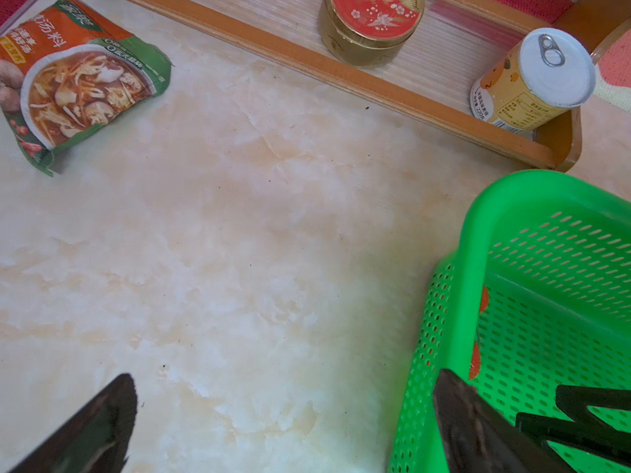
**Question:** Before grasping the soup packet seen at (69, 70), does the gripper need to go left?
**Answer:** Yep.

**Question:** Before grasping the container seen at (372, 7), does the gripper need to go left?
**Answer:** Nope.

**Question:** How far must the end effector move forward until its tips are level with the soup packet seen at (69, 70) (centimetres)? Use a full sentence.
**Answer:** The axial distance from the jaws to the soup packet seen at (69, 70) is 21.4 cm.

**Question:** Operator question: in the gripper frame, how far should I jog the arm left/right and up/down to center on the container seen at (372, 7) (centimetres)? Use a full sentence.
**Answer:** In the gripper's frame, pointing the fingers straight at the container seen at (372, 7) calls for a shift of 8.8 cm to the right and 12.1 cm up.

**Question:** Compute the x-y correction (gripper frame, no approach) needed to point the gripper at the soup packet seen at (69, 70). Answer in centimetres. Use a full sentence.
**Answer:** The sideways and vertical offset from the gripper's axis to the soup packet seen at (69, 70) is 17.5 cm to the left and 7.4 cm up.

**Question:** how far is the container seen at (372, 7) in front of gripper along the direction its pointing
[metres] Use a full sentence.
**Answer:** Only counting the approach direction, the container seen at (372, 7) is forward of the fingertip plane by 0.281 m.

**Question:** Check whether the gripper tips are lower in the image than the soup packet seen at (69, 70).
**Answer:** Yep.

